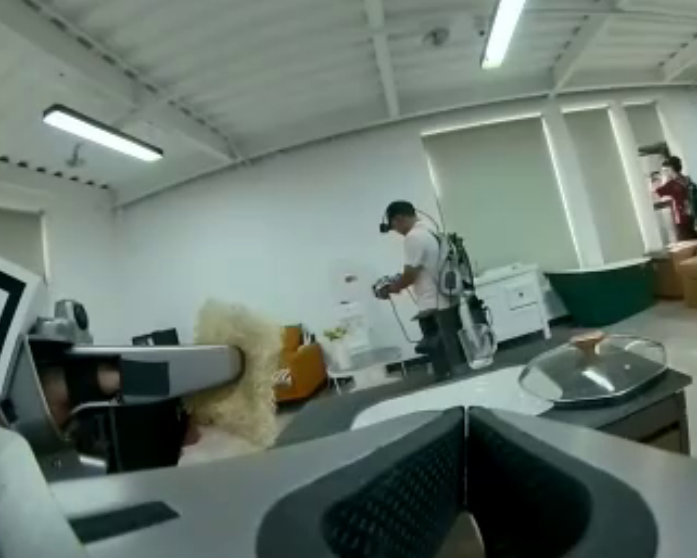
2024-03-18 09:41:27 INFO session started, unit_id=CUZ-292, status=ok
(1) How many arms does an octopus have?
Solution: An octopus has eight arms.
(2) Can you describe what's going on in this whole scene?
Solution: A person in a white top and dark cap stands in a white-walled room, wearing a backpack and looking down at something in their hands. Parts of a gripper fill the foreground, with furniture scattered around the room. Another person in red is visible at the far right.
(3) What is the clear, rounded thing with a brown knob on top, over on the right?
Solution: A glass lid
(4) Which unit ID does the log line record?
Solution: CUZ-292
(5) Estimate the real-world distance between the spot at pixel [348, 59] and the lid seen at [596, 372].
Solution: Approximately 2.92 metres
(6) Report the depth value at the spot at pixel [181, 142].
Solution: Approximately 3.45 metres
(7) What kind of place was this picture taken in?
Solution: It is a bright indoor room with white walls, a ribbed ceiling and assorted furniture.
